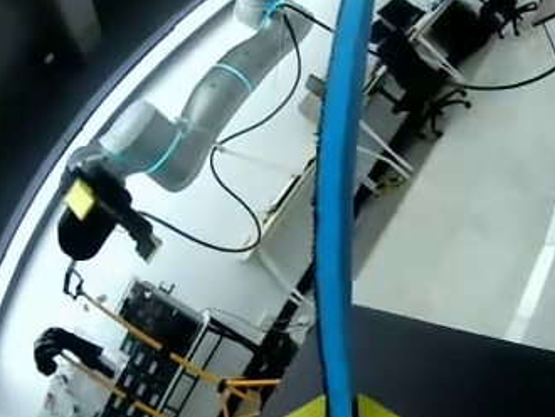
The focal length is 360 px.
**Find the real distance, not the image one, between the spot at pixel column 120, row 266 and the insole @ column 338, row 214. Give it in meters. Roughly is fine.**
3.1 m.

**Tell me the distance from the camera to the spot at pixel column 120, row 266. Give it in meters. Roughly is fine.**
2.9 m.

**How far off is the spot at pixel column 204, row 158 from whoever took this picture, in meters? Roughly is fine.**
0.7 m.

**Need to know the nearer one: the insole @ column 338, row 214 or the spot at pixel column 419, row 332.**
The insole @ column 338, row 214.

